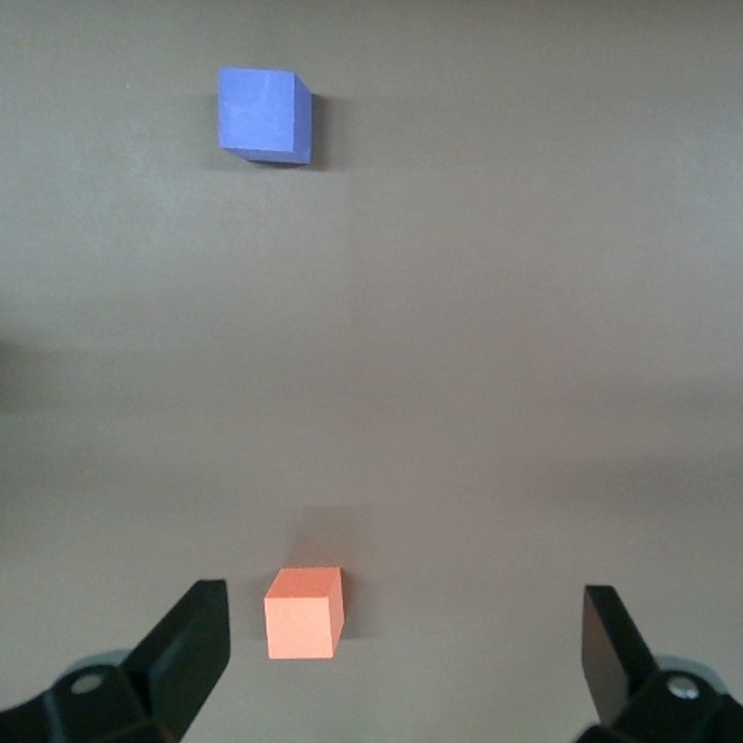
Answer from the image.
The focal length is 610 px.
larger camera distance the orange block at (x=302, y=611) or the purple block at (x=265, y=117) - the orange block
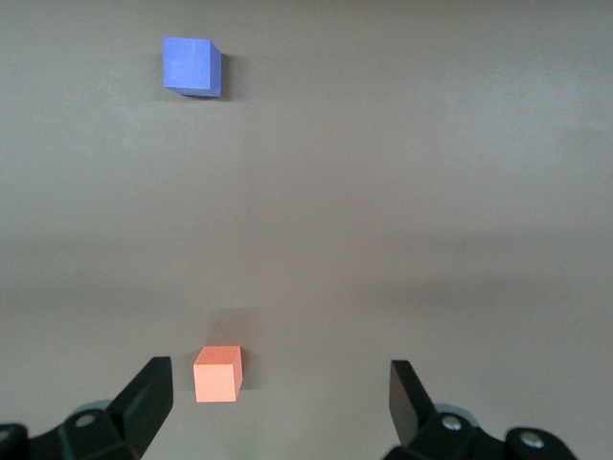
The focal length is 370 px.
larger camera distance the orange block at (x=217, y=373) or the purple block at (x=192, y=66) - the orange block
